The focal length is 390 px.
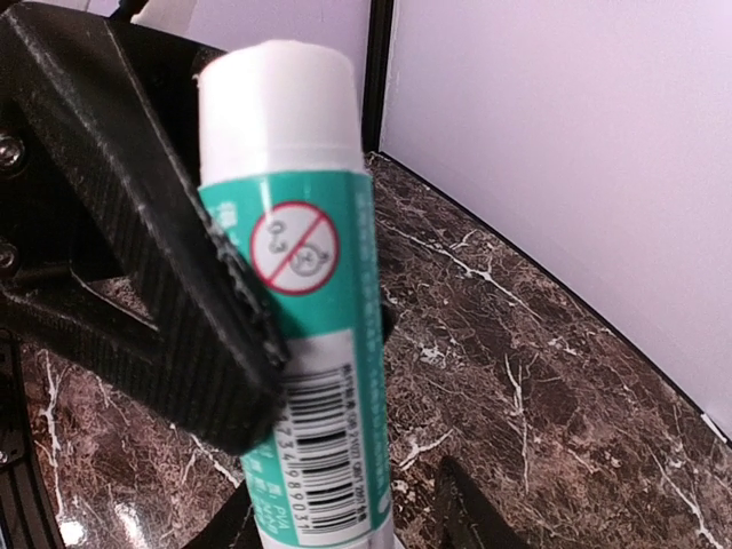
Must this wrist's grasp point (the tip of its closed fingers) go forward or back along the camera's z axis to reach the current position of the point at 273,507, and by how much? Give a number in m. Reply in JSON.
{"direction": "back", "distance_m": 0.044}

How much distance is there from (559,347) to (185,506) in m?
0.472

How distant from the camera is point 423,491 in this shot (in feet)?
1.100

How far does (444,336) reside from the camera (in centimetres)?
46.3

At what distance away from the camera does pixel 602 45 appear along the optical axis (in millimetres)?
357

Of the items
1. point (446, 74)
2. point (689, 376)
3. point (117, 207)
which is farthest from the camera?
point (446, 74)

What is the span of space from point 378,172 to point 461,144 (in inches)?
6.52

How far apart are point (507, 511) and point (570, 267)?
1.195ft

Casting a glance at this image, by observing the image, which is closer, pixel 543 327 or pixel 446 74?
pixel 543 327

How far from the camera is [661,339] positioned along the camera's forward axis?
435 millimetres

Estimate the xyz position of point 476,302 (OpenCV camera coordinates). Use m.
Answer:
(0.161, 0.036, 0.504)

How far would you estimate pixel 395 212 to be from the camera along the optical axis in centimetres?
62.4

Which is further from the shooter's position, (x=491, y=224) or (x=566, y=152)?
(x=491, y=224)

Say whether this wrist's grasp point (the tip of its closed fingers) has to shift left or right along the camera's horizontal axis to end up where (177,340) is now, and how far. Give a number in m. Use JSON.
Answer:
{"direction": "left", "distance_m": 0.021}

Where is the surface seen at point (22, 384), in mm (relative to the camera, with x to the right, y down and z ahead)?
(-417, 137, 354)

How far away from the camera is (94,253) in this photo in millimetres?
74

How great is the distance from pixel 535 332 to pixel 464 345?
0.348ft

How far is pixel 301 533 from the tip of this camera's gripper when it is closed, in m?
0.048

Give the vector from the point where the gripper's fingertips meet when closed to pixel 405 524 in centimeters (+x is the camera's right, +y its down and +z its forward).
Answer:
(4.6, 17.9, 21.8)

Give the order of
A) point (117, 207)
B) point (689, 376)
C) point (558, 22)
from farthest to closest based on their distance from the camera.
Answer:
point (689, 376), point (558, 22), point (117, 207)

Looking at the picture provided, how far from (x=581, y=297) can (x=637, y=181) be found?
0.200 metres

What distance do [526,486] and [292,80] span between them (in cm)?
42.2

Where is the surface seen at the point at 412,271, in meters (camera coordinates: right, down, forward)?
(0.078, -0.005, 0.535)

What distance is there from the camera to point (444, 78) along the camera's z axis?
0.578 m

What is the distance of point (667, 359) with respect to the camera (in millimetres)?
435

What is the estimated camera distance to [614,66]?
1.175ft

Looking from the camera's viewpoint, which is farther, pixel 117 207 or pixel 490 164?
pixel 490 164
